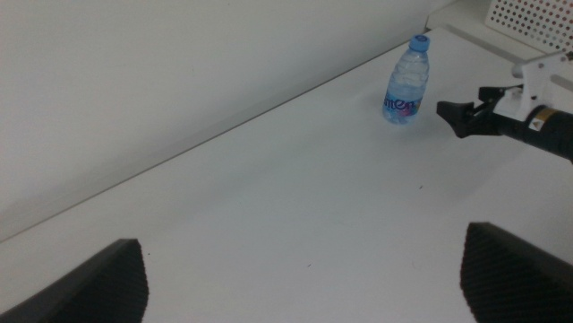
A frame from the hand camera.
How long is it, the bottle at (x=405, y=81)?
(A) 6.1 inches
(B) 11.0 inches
A
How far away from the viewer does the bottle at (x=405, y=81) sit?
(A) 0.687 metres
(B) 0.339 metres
A
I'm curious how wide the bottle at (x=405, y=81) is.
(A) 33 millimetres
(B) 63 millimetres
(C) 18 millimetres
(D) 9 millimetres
B
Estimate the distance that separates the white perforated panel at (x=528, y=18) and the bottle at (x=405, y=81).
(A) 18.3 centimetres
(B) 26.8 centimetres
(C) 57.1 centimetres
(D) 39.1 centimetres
D
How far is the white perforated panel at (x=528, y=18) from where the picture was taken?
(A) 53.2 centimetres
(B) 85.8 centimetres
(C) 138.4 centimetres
B
